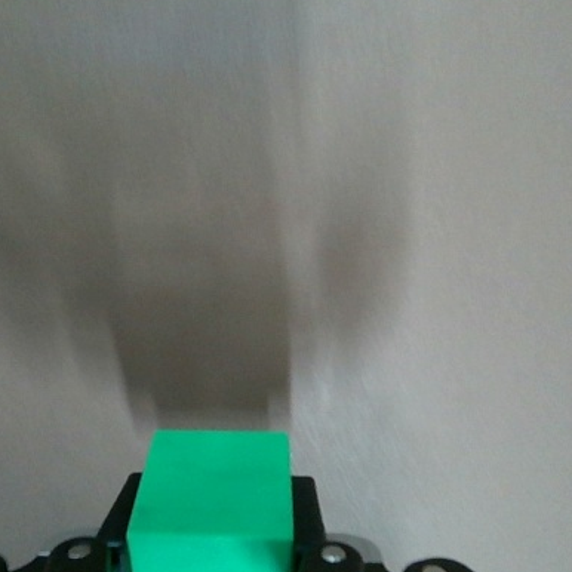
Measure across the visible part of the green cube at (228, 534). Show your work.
Actual size ~ 3.4 cm
Endpoints: (128, 533), (292, 536)
Size in pixels = sqrt((292 - 128)**2 + (536 - 533)**2) = 164 px
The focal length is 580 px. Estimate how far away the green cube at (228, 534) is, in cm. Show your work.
Distance from the camera = focal length * actual size / size in pixels = 580 * 3.4 / 164 = 12.0 cm
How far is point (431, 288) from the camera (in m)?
0.168
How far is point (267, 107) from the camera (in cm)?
15.2
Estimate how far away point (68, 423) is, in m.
0.187
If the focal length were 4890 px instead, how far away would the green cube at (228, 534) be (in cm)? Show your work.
Distance from the camera = focal length * actual size / size in pixels = 4890 * 3.4 / 164 = 101.4 cm
